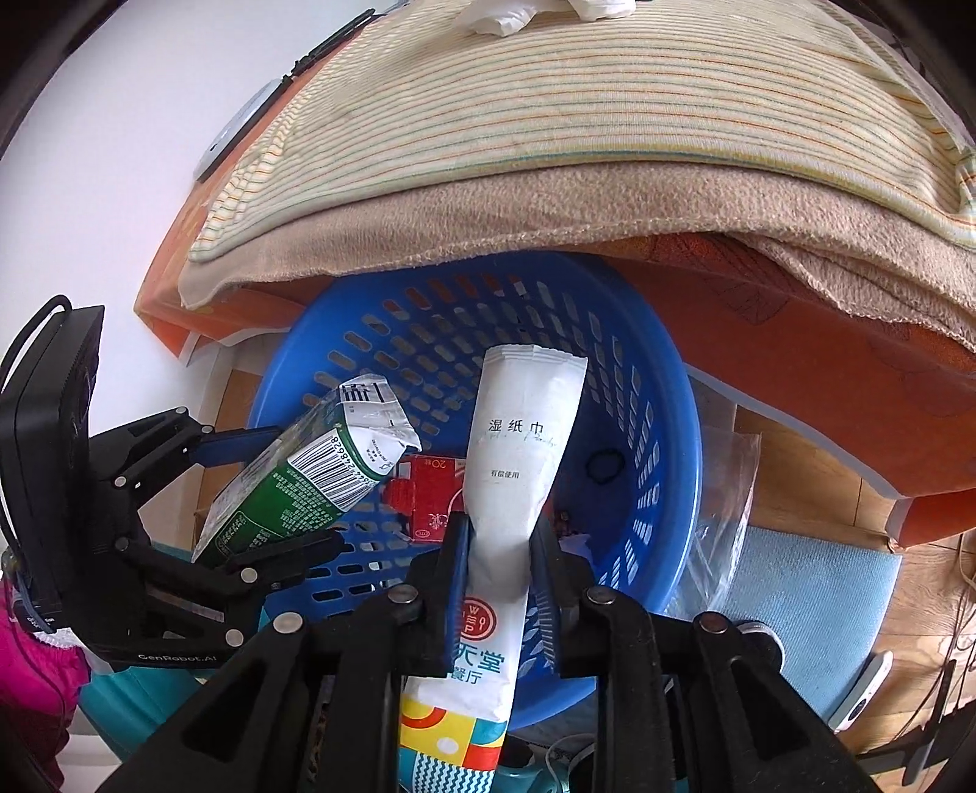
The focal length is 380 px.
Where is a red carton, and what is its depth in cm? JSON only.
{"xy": [426, 495], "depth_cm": 31.6}
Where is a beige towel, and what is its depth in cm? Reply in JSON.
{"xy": [549, 202], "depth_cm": 9.0}
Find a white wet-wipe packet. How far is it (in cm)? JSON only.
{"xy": [519, 440], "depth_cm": 12.4}
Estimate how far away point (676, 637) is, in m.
0.067
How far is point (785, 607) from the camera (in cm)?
25.2
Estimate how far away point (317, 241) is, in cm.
13.2
